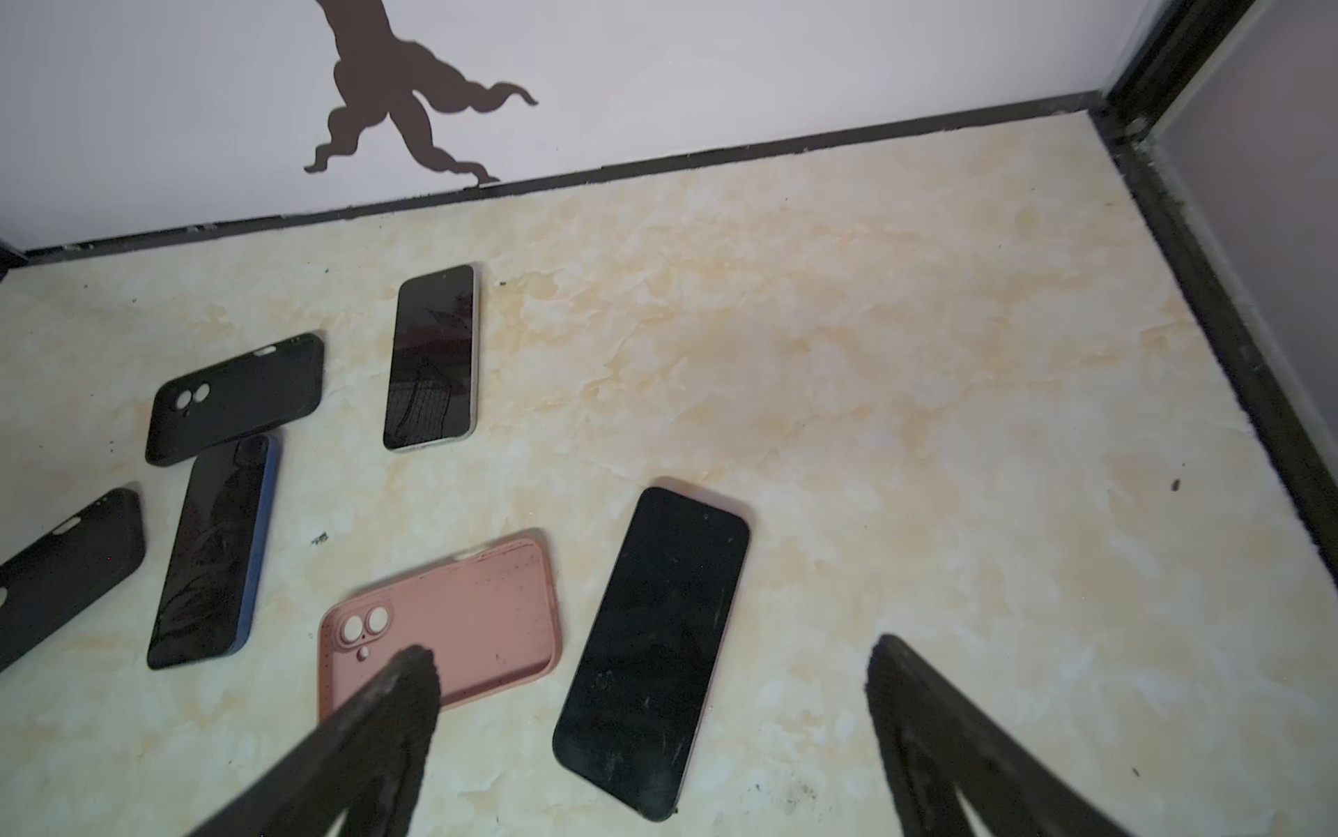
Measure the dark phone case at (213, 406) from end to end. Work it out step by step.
Actual span ≈ 16.1 cm
Endpoints: (149, 429), (323, 368)
Span in the image = √((323 - 149)² + (429 - 368)²) = 184 px
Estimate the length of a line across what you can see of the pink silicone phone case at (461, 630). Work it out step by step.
Actual span ≈ 15.5 cm
Endpoints: (318, 679), (555, 599)
Span in the image = √((555 - 318)² + (679 - 599)²) = 250 px
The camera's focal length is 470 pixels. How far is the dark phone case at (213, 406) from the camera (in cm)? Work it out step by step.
Distance from the camera = focal length × actual span / span in the image = 470 × 16.1 / 184 = 41.1 cm
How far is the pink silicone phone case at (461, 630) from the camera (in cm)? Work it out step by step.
Distance from the camera = focal length × actual span / span in the image = 470 × 15.5 / 250 = 29.1 cm
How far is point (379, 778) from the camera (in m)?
0.077
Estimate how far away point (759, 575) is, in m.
0.268
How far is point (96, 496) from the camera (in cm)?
38.4
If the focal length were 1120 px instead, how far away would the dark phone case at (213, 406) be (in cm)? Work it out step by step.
Distance from the camera = focal length × actual span / span in the image = 1120 × 16.1 / 184 = 98.0 cm
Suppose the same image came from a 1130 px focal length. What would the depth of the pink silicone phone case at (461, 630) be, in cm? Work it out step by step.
Distance from the camera = focal length × actual span / span in the image = 1130 × 15.5 / 250 = 70.1 cm
